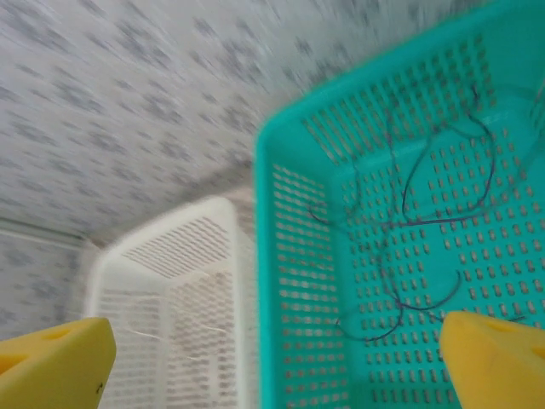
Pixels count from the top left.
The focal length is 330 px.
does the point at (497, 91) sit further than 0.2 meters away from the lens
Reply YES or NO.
YES
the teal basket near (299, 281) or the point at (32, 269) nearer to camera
teal basket near (299, 281)
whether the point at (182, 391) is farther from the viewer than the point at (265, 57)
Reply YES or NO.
YES
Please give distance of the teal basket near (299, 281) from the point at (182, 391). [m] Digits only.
0.251
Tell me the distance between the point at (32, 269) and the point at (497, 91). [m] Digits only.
0.867
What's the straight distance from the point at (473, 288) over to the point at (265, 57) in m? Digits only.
0.270
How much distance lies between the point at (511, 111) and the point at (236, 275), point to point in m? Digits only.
0.287
